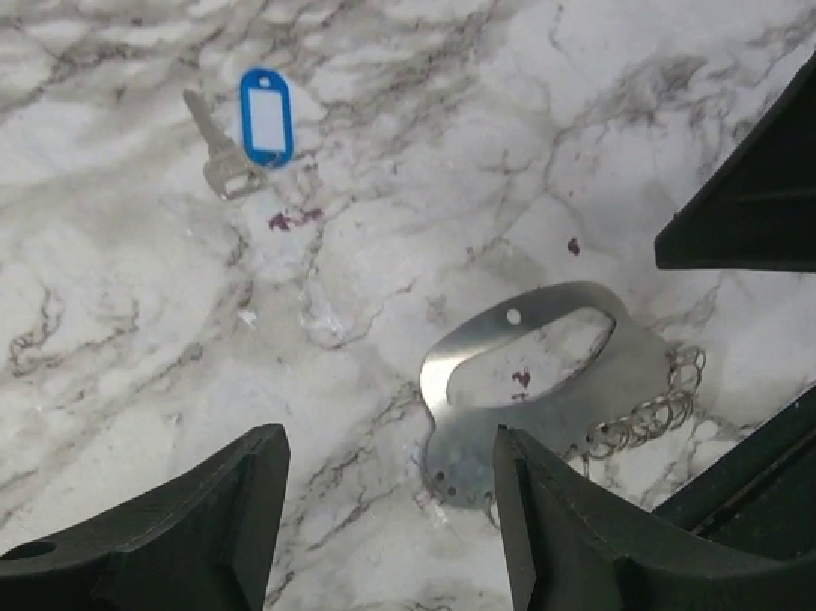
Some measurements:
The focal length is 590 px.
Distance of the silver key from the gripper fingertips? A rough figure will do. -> Around 174 mm.
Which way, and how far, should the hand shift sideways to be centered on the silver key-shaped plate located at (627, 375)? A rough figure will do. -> Right by 118 mm.
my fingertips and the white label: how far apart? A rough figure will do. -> Around 196 mm.
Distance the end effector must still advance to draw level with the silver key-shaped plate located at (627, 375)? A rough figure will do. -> Around 115 mm.
